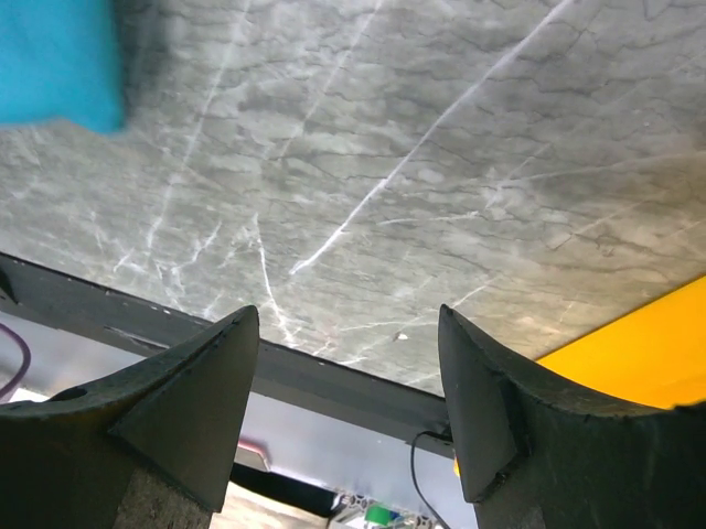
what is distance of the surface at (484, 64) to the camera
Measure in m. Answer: 0.134 m
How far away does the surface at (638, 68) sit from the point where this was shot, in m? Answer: 0.123 m
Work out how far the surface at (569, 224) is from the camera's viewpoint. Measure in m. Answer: 0.173 m
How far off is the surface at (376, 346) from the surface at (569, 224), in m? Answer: 0.163 m
